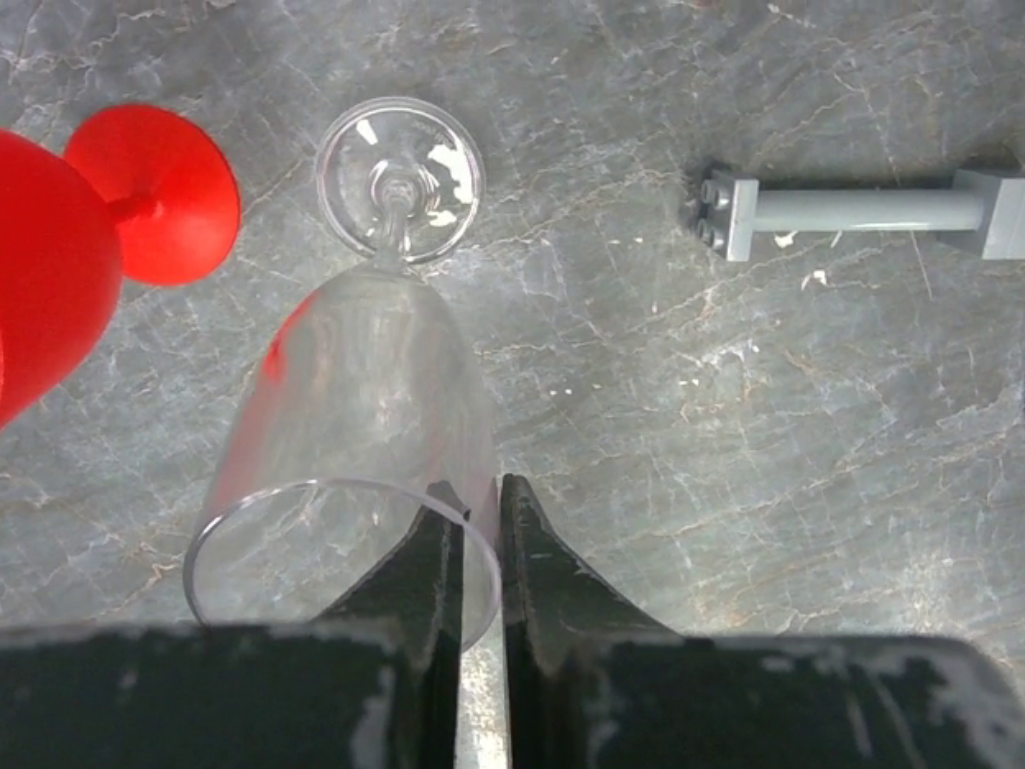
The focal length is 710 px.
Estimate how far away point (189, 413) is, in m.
0.342
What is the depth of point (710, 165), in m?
0.297
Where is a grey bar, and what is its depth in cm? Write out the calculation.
Location: (807, 209)
Opposite edges: (756, 210), (983, 210)
Apparent span = 983 - 756 = 227 px
True span ≈ 9.1 cm
Depth = focal length · true span / apparent span = 710 · 9.1 / 227 = 28.5 cm
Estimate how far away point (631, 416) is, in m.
0.346
